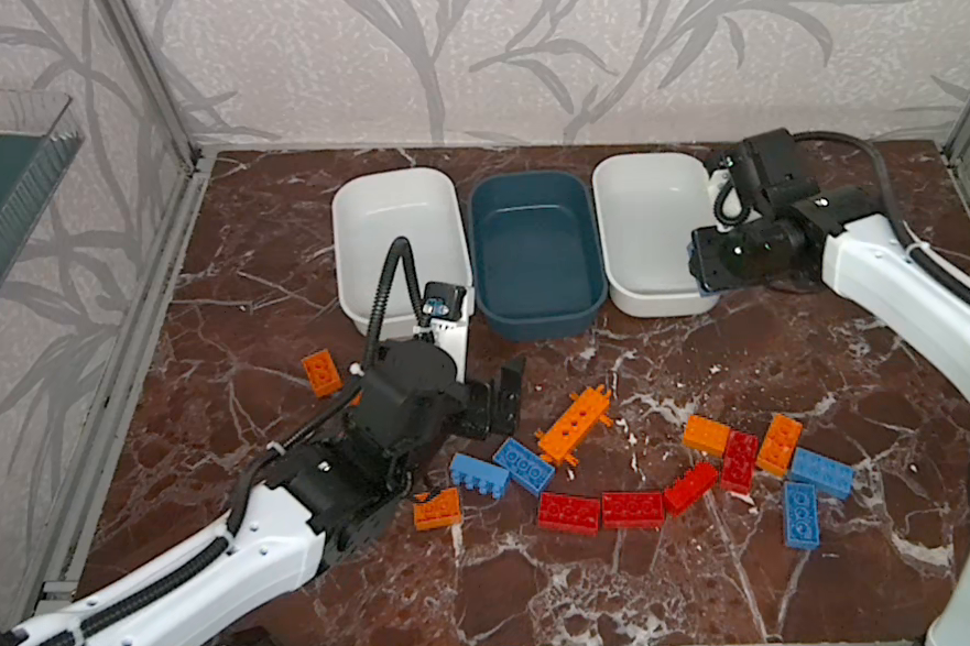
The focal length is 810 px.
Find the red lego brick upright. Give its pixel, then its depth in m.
(741, 451), 0.913 m
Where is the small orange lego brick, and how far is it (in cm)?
(317, 367), 97.4 cm
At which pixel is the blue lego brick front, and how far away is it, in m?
(802, 514), 0.863 m
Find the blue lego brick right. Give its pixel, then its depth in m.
(813, 470), 0.890 m
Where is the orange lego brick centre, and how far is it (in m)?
(699, 433), 0.922 m
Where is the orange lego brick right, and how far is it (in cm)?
(777, 450), 91.8 cm
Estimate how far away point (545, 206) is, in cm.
115.4
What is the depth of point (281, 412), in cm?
95.5
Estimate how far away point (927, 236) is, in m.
1.14
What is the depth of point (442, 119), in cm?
123.6
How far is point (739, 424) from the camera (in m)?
0.95
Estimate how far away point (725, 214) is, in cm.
82.3
